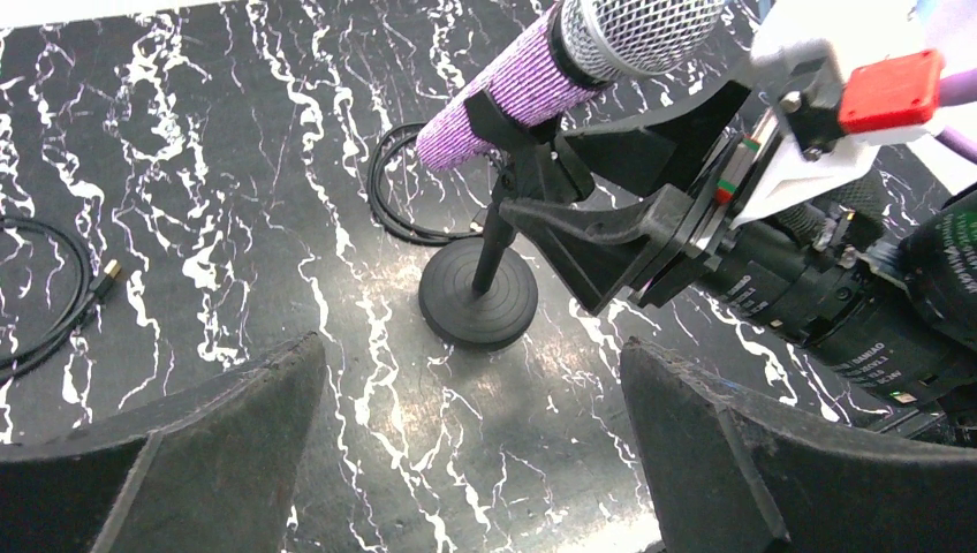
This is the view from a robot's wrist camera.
Operator: Must the end effector translate rightward to align with the purple glitter microphone near (519, 98)?
Robot: Yep
Operator: Robot, how far forward along the tool axis is the purple glitter microphone near (519, 98) from your fingertips?
Robot: 13.5 cm
